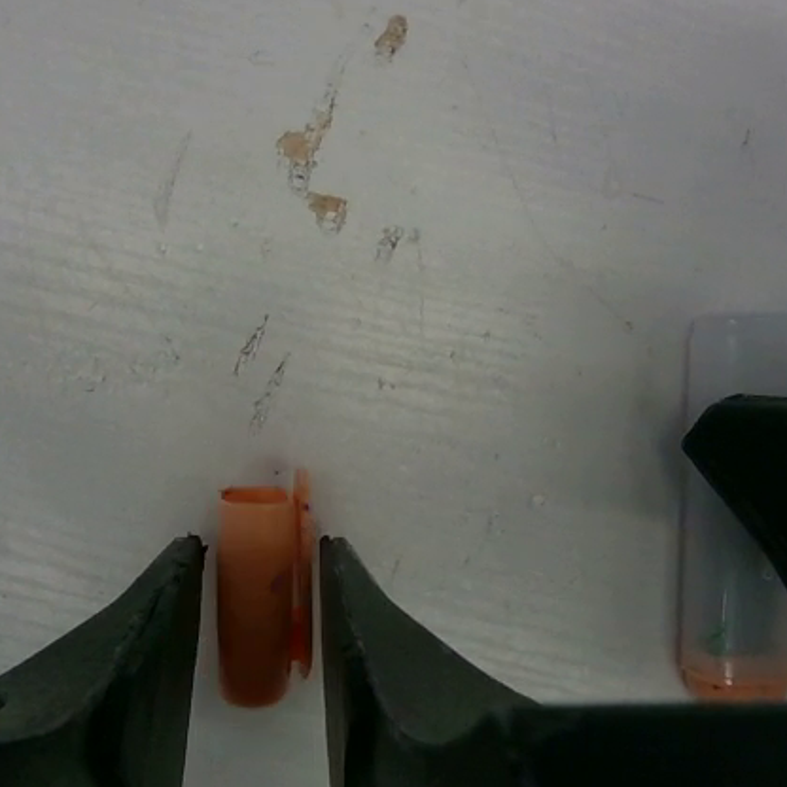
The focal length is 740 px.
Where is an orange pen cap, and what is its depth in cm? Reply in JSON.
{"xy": [254, 604], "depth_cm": 13.5}
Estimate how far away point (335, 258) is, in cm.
15.4
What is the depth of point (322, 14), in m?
0.150
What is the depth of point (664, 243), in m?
0.158
